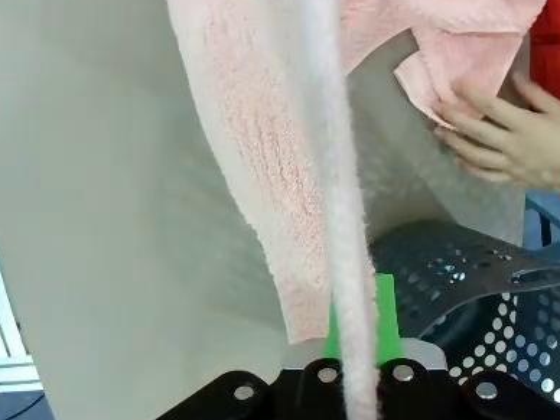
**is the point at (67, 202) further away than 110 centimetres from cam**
no

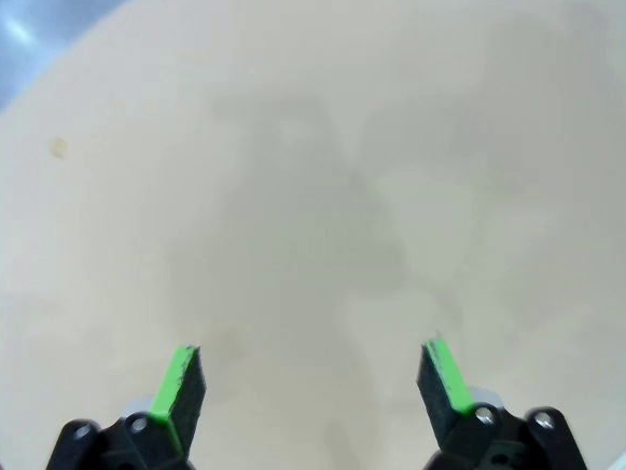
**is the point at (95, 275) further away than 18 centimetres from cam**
yes

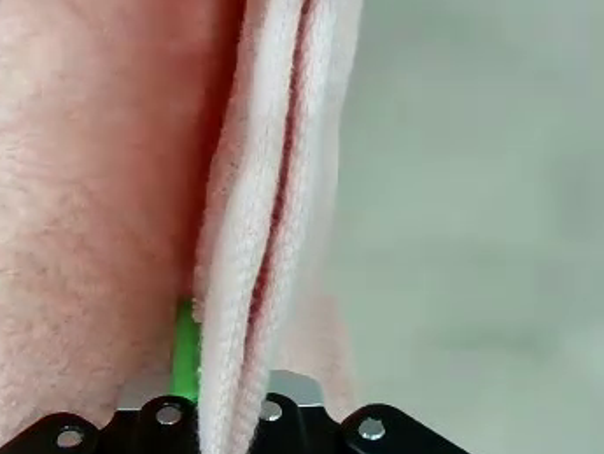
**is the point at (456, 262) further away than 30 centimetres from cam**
yes

